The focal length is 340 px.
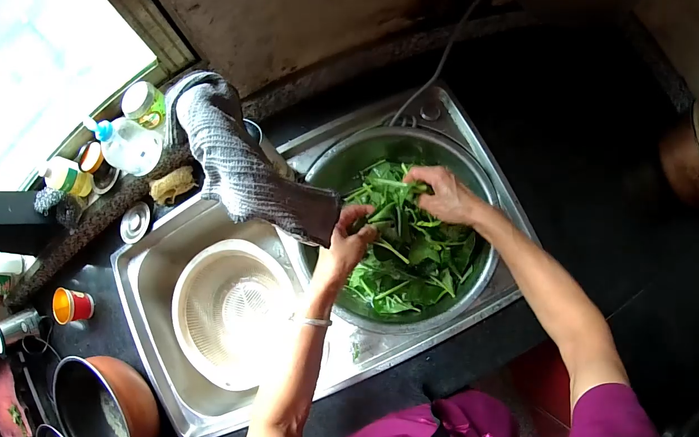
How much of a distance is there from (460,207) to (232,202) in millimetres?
289

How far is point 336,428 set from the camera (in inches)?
18.76

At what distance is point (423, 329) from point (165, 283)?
559 millimetres

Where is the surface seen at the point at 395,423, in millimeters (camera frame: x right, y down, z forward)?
(55, 271, 391)

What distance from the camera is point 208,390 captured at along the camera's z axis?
57.9 cm

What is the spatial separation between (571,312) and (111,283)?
79.2 centimetres

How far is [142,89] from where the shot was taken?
420 millimetres

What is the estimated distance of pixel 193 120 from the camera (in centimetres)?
21.0

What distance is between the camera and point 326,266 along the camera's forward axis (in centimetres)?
42.6

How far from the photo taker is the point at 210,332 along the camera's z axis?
2.327ft

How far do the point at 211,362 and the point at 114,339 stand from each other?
22.9 centimetres

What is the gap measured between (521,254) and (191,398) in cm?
62.4

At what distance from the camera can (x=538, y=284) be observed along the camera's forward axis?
1.110 ft

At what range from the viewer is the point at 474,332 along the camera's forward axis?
492 millimetres

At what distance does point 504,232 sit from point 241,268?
0.572 metres

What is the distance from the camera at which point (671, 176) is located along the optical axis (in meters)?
0.474

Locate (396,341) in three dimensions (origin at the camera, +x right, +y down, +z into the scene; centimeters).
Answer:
(7.2, 19.4, 50.9)

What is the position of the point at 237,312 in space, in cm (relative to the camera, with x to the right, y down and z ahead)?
(-26.2, 20.8, 73.6)
